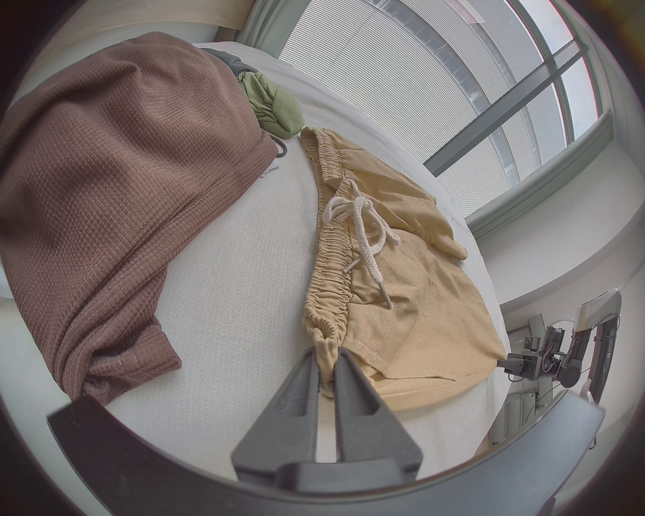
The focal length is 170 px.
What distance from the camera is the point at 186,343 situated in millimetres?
71

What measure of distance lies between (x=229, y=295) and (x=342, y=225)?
0.10m

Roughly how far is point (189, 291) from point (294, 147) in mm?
217

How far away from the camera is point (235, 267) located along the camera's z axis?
106 millimetres

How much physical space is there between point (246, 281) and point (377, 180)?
0.19 m

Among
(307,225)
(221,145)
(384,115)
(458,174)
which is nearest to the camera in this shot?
(221,145)

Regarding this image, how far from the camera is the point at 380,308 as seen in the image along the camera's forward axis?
0.11 m

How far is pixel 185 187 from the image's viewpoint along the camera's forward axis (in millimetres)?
78

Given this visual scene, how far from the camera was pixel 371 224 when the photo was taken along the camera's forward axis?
0.15 meters

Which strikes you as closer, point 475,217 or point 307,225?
point 307,225

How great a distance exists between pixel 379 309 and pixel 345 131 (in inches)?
15.90

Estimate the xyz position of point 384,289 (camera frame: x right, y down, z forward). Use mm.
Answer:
(43, 21, 117)

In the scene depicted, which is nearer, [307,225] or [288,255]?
[288,255]

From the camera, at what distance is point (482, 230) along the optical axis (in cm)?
142.0

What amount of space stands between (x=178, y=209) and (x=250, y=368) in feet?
0.31

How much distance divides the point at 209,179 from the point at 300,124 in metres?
0.18

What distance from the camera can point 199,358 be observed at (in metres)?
0.07

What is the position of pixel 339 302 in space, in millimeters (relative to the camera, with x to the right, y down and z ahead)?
(11, 27, 108)

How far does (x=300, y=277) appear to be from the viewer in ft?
0.42

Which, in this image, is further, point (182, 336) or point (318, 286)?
point (318, 286)

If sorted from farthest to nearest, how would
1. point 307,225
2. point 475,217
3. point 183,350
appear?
point 475,217 > point 307,225 > point 183,350

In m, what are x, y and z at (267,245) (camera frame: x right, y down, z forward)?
(-0.041, -0.010, 0.127)

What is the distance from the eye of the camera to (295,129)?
0.21 meters
